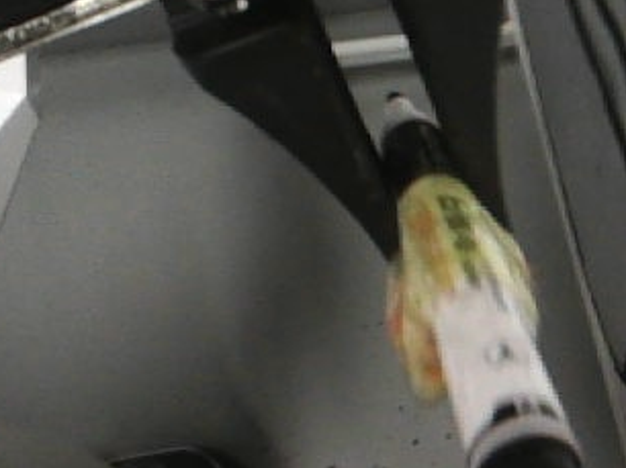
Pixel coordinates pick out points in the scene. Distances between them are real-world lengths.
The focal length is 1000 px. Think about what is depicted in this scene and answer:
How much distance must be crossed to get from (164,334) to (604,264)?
26.13 inches

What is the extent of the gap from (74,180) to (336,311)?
38.3 centimetres

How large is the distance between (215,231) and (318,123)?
108.7cm

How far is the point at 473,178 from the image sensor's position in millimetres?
193

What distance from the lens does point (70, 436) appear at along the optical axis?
1155 millimetres

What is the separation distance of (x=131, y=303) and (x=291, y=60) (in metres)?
1.085

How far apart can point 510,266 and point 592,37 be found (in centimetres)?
48.0

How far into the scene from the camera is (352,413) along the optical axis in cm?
113.0

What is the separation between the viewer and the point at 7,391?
3.915ft

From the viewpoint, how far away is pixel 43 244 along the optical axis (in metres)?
1.280

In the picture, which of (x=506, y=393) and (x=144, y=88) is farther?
(x=144, y=88)

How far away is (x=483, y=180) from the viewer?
0.635 ft

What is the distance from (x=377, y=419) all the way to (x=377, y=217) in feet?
3.126

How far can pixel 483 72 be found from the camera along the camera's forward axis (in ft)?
0.588

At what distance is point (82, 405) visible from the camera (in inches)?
46.15

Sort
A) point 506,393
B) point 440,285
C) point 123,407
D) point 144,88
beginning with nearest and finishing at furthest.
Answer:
1. point 506,393
2. point 440,285
3. point 123,407
4. point 144,88

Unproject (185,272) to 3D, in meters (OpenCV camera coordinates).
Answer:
(-0.152, 0.047, 1.238)

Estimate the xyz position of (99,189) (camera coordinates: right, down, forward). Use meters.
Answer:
(-0.265, -0.056, 1.309)

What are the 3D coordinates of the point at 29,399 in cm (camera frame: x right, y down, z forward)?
(-31.6, 18.8, 118.4)

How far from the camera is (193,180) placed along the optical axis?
1.297 metres

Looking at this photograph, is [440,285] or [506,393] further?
[440,285]

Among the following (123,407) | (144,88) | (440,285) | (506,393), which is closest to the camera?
(506,393)

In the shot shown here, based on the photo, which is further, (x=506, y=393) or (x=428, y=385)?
(x=428, y=385)
